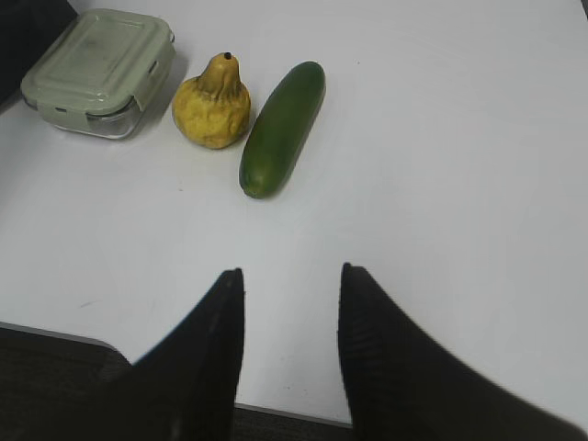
[request] To tow the lunch box at (x=99, y=73) closer to the centre of the photo, which side of it should the rope be tied to, left or right?
[reply] right
[request] For someone standing behind the camera and looking the same way, is the lunch box at (x=99, y=73) to their right or left?
[reply] left
